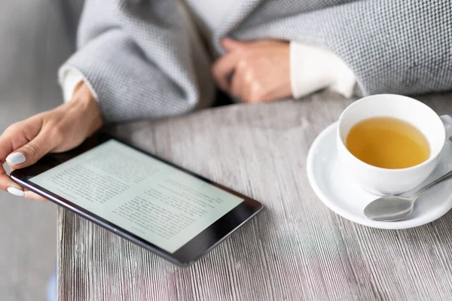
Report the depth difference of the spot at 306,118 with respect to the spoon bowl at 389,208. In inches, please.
4.0 in
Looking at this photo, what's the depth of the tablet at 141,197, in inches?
21.2 in
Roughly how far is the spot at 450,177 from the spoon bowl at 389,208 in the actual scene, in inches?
2.1 in
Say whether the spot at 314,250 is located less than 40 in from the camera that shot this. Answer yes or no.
yes
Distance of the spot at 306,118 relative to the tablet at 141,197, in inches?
6.8 in
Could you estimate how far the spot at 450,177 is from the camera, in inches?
20.2 in
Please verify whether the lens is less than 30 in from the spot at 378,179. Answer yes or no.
yes
